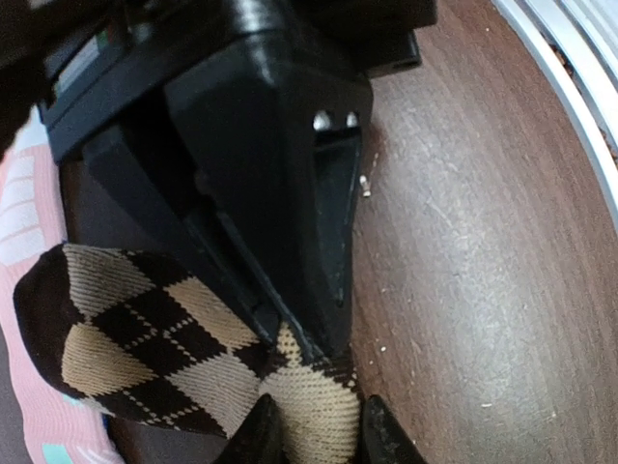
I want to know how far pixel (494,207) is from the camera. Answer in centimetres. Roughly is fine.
11 centimetres.
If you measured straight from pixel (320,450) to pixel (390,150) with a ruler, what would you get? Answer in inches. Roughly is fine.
I get 4 inches.
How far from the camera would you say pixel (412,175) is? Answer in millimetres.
About 117 millimetres.
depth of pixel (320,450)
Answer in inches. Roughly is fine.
I'd say 3 inches.
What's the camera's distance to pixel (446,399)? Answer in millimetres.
About 104 millimetres.
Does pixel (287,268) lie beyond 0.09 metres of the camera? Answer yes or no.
No.
